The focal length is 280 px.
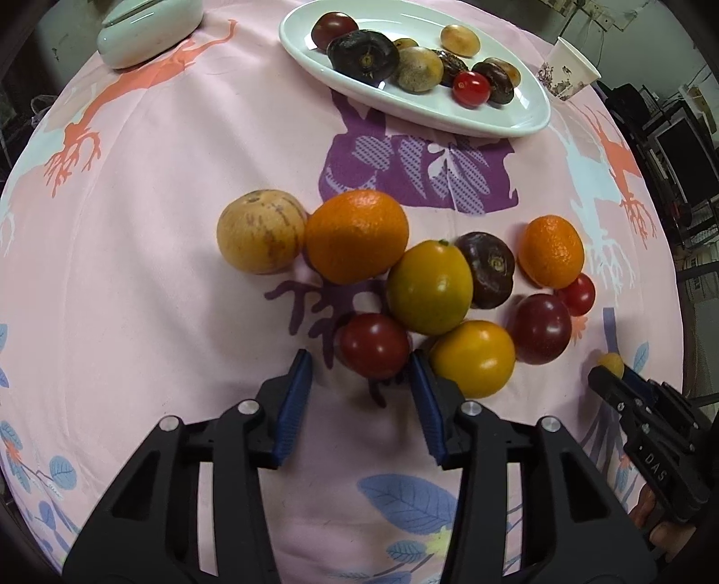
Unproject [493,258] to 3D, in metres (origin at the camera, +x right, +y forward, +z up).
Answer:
(0.069, 0.131, 0.014)

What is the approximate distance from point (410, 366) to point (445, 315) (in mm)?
27

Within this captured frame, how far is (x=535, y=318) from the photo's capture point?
11.8 centimetres

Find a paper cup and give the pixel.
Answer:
[566, 67]

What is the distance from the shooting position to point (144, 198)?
0.12 metres

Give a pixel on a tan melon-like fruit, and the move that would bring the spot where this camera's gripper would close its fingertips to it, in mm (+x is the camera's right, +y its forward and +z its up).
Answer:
[258,236], offset (-39, -30, 54)

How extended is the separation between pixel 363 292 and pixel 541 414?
141 millimetres

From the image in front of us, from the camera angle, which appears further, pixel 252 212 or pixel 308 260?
pixel 308 260

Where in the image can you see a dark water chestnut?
[487, 269]

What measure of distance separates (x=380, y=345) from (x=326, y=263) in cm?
4.0

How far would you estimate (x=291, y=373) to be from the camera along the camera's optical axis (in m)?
0.10

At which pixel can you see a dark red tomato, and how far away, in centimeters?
(372, 343), 11.0 centimeters

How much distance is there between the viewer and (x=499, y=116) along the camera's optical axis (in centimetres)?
18.4

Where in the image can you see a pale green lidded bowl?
[144, 27]

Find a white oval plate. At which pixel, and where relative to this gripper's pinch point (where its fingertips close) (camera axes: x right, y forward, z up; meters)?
(516, 119), offset (0.138, 0.051, 0.181)

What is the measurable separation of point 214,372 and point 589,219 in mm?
308

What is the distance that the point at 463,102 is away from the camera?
0.17 meters

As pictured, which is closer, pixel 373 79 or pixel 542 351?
pixel 542 351

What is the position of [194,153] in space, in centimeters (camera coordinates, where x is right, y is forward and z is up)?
(-10.4, 13.6, 8.3)

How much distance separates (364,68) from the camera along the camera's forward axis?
0.466 ft

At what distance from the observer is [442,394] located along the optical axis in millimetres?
85

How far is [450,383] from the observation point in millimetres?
91
